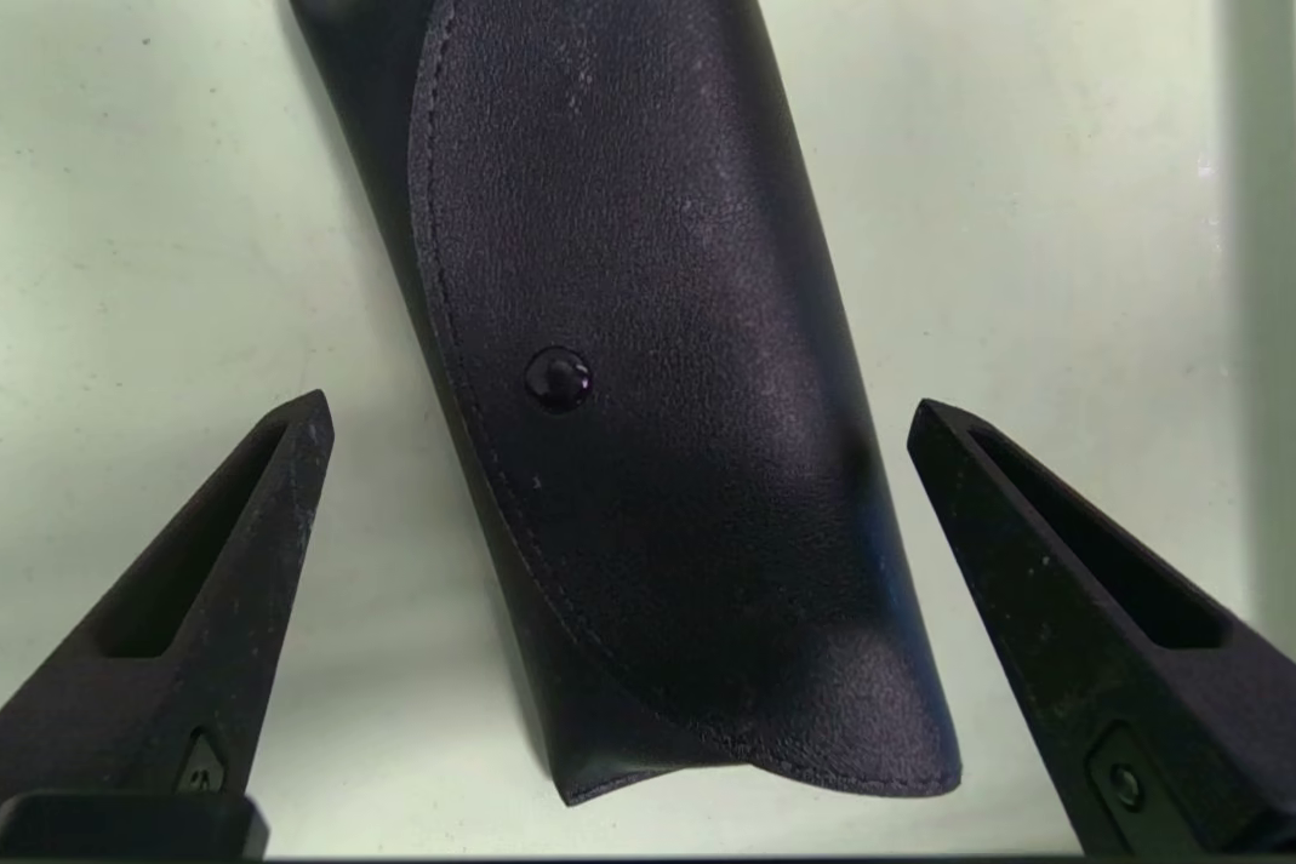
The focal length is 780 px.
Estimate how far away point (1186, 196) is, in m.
0.17
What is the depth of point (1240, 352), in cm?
17.5
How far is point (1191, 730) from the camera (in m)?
0.07
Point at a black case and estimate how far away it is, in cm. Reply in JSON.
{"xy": [572, 135], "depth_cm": 11.8}
